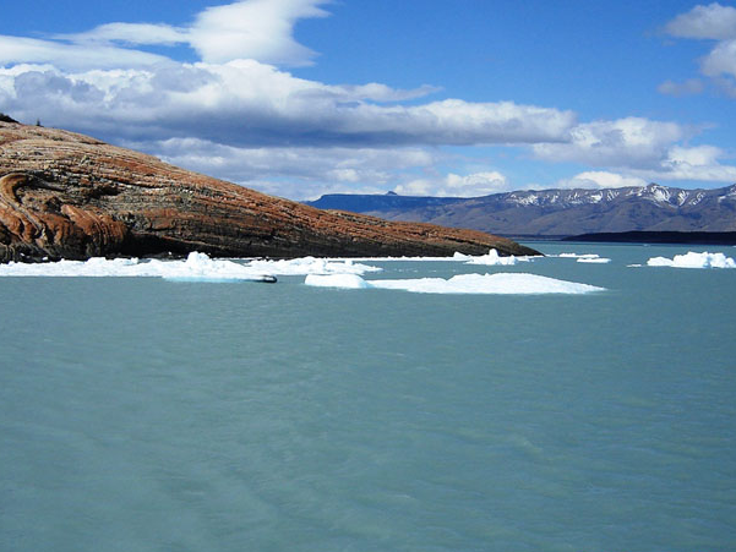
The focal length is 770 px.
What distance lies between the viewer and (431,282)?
812 inches

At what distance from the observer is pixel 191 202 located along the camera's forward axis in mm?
34413

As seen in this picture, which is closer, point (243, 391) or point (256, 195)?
point (243, 391)

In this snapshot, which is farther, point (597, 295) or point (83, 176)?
point (83, 176)

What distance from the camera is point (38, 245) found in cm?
2763

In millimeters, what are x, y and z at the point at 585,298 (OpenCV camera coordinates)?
(5193, 524, 18599)

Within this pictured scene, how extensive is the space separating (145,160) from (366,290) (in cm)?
2248

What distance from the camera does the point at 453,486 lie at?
4.80 m

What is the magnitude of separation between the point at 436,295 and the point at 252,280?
5825mm

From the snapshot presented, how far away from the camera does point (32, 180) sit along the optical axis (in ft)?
102

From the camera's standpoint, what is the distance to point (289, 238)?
36371mm

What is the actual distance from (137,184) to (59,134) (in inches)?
284

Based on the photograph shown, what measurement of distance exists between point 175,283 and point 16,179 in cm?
1359

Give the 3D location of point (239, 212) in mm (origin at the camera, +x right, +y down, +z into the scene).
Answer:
(-5986, -2965, 35367)

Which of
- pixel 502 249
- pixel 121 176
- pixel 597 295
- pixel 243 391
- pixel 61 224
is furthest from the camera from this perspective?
pixel 502 249

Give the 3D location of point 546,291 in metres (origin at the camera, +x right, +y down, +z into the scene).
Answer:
(4.44, 0.39, 19.32)

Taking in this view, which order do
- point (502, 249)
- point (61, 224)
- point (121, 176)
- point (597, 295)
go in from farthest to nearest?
point (502, 249) → point (121, 176) → point (61, 224) → point (597, 295)

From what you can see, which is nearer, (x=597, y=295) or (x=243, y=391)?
(x=243, y=391)

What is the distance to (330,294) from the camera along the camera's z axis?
18.2m

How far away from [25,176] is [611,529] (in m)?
31.4

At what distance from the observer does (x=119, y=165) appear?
116 ft

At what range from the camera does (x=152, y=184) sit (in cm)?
3477

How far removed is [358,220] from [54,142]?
15.7 m
